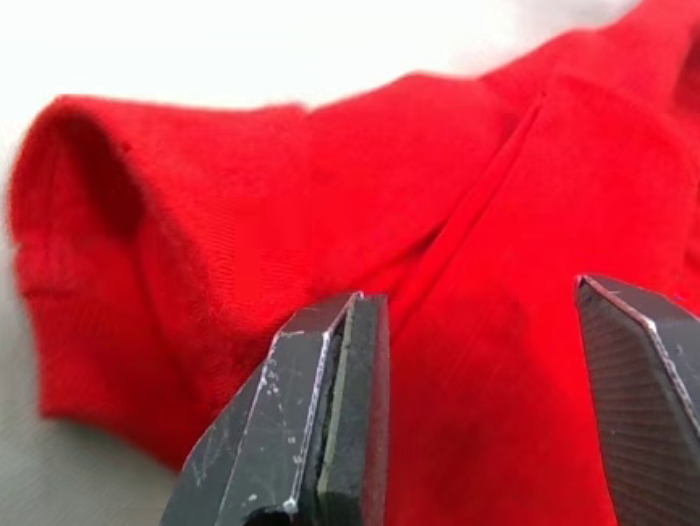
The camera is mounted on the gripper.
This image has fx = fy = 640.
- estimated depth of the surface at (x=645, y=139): 153 mm
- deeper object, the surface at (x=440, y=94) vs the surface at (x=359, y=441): The surface at (x=440, y=94)
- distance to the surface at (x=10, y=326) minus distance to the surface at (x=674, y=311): 32 mm
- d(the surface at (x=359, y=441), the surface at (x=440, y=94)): 110 mm
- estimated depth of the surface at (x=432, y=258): 125 mm
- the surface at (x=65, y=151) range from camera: 109 mm
